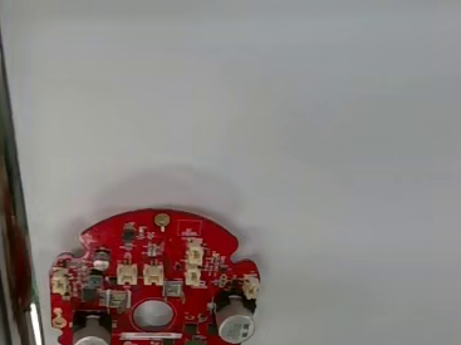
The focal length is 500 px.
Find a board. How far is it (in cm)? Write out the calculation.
Position in the image: (153, 292)
Endpoints: (50, 270), (254, 313)
Size in pixels = √((254 - 50)² + (313 - 270)²) = 208 px
True size ≈ 8.8 cm
Depth = focal length · true size / size in pixels = 500 · 8.8 / 208 = 21.2 cm
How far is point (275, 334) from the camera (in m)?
0.241
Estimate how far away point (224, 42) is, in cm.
19.3
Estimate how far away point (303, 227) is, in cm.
22.2
